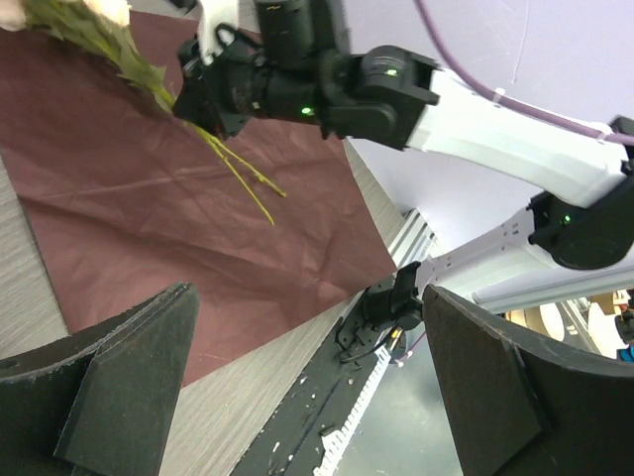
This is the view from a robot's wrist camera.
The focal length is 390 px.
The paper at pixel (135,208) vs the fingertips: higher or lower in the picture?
The paper at pixel (135,208) is higher in the picture.
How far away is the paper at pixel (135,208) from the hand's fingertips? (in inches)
It's 16.1 inches.
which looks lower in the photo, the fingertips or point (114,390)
In the photo, point (114,390) appears lower than the fingertips.
